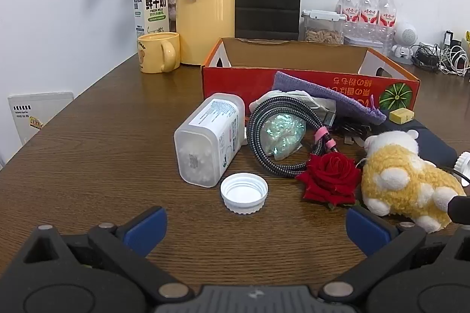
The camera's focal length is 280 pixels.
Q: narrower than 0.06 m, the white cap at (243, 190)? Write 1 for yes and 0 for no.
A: 1
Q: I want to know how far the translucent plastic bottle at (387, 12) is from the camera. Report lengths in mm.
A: 741 mm
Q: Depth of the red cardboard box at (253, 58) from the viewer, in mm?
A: 584 mm
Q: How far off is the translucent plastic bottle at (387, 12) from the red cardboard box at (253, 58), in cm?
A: 49.2 cm
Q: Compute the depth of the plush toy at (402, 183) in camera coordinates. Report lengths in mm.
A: 207 mm
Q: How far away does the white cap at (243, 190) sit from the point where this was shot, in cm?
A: 24.2 cm
